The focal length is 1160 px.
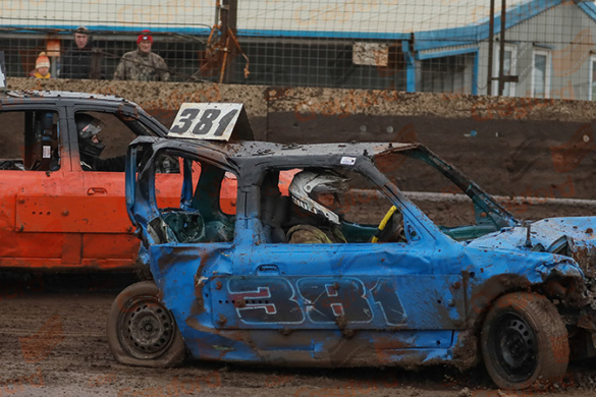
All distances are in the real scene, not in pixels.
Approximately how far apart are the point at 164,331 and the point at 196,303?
389 mm

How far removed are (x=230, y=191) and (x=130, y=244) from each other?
1719 millimetres

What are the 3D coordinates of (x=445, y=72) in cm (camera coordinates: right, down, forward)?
(212, -181, 1671)

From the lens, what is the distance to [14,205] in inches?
378

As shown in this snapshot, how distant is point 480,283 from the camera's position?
6724mm

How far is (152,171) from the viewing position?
7.70 metres

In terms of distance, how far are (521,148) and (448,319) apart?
7925mm

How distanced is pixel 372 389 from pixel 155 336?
148cm

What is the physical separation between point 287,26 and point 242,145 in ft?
27.9

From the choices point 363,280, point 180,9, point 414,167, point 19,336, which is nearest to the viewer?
point 363,280

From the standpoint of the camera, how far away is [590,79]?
17.0 metres

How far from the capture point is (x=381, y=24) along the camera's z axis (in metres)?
17.3

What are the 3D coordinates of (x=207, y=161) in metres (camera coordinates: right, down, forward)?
(-0.60, -0.24, 7.62)

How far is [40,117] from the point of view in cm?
987

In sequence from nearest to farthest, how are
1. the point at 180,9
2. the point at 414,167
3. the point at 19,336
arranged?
the point at 19,336
the point at 414,167
the point at 180,9

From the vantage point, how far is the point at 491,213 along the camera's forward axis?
25.6 feet

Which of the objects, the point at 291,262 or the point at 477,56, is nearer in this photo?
the point at 291,262

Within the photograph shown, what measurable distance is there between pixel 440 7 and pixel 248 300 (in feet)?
36.5

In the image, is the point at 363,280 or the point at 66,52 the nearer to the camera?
the point at 363,280

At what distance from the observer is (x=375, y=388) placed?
23.1ft

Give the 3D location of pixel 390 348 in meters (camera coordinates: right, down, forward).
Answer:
(0.55, 0.89, 6.95)

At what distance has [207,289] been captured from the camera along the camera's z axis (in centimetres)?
723
